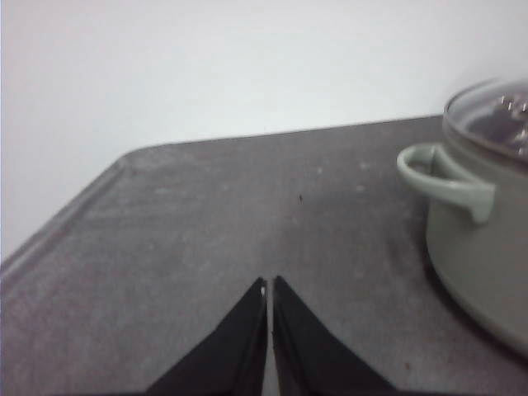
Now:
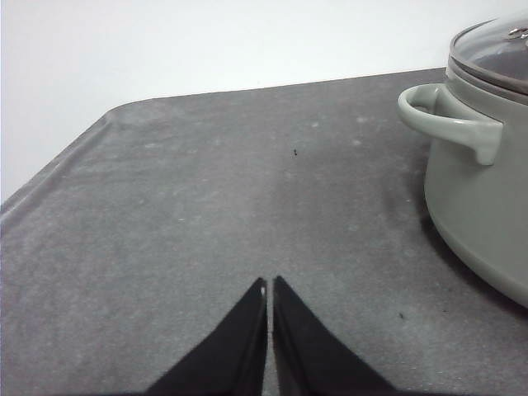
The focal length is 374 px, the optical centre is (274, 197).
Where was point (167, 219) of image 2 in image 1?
[176, 265]
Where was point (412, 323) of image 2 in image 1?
[418, 374]
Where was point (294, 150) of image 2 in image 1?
[300, 196]
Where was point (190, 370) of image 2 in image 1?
on the gripper
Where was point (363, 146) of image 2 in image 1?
[366, 192]
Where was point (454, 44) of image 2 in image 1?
[449, 107]
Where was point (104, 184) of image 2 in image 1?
[116, 229]
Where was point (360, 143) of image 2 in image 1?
[363, 189]
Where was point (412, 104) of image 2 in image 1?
[409, 164]
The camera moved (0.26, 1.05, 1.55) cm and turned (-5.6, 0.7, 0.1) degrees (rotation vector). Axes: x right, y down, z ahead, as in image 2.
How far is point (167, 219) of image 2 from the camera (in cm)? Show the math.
Same point in image 1: (176, 265)
Lens distortion: small
Corrected for the turn = (176, 265) rotated by (5.6, -0.7, -0.1) degrees = (172, 228)
Parallax in y = 228 - 219 = 9 px, too small to triangulate
Estimated depth: about 38.1 cm
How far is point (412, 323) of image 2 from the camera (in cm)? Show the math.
Same point in image 1: (418, 374)
Lens distortion: small
Corrected for the turn = (418, 374) rotated by (5.6, -0.7, -0.1) degrees = (407, 330)
Parallax in y = 330 - 323 = 7 px, too small to triangulate
Estimated depth: about 24.6 cm
